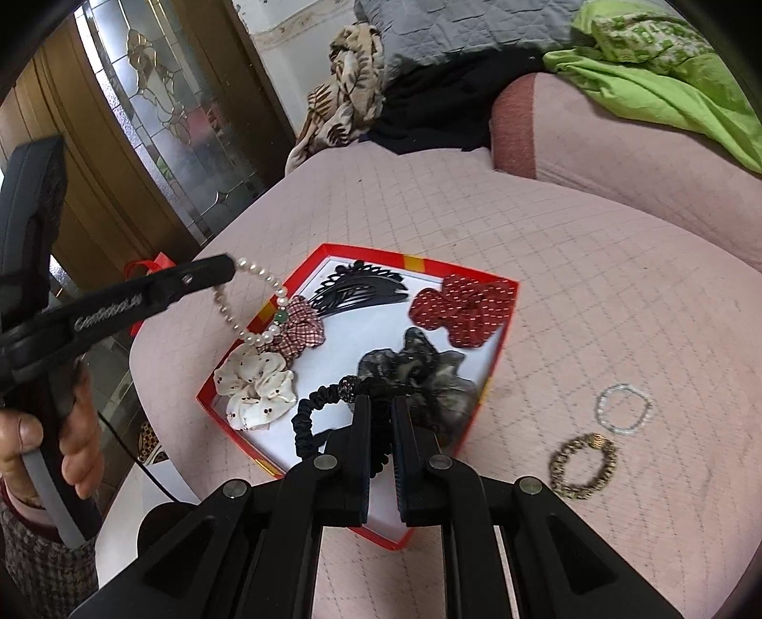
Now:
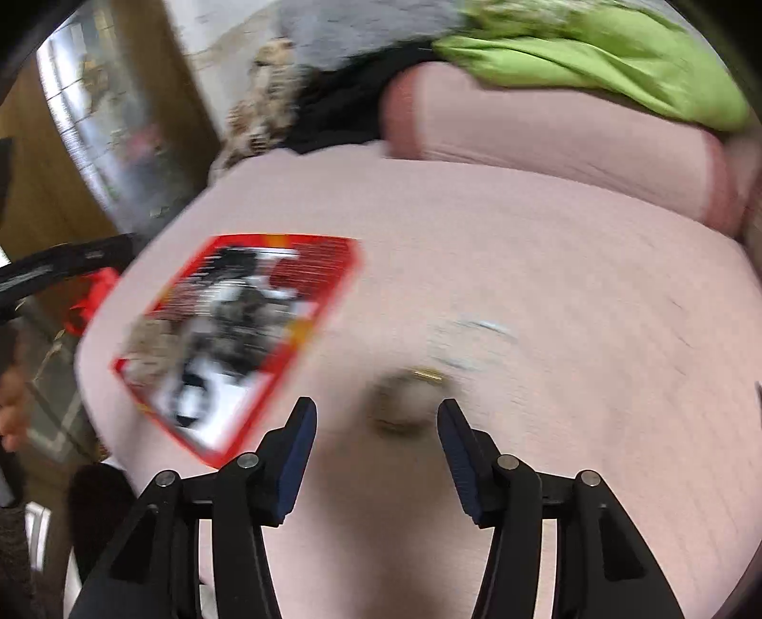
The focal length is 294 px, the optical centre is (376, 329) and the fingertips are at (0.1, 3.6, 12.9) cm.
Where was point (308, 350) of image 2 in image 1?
[486, 409]
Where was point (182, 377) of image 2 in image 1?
[308, 423]
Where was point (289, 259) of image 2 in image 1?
[431, 289]
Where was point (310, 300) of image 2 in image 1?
[473, 349]
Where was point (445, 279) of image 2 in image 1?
[596, 336]
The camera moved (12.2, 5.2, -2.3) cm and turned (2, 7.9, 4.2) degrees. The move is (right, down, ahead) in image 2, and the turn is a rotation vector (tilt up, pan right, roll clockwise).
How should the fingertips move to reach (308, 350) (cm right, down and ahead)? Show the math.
In image 1: (486, 409)
Lens distortion: small
Without the rotation = (486, 409) rotated by (-2, -7.9, -4.2) degrees = (448, 410)
Disparity in x = 448 - 308 = 140 px
Pixels from centre = 448 - 376 = 72 px
Depth = (focal length * move right - pixels from centre * move ahead) / disparity = (294 * 12.2 - 72 * (-2.3)) / 140 = (3586.8 - (-165.6)) / 140 = 3752.4 / 140 = 26.8 cm
Right of the camera = (x - centre x) * depth / focal length = (308 - 376) * 26.8 / 294 = -6.2 cm
Down from the camera = (y - centre y) * depth / focal length = (350 - 329) * 26.8 / 294 = 1.9 cm
Offset = (right, down, depth) - fingertips = (-6.2, 1.9, 26.8) - (0.1, 3.6, 12.9) = (-6.3, -1.7, 13.9) cm
Would the fingertips close on that exact spot? no
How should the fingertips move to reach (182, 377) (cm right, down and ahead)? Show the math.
In image 1: (308, 423)
Lens distortion: too large to triangulate
Estimated depth ~ 26.6 cm
Right of the camera ~ -21.0 cm
Down from the camera ~ 5.2 cm
Offset = (right, down, depth) - fingertips = (-21.0, 5.2, 26.6) - (0.1, 3.6, 12.9) = (-21.1, 1.6, 13.7) cm
Would the fingertips close on that exact spot? no
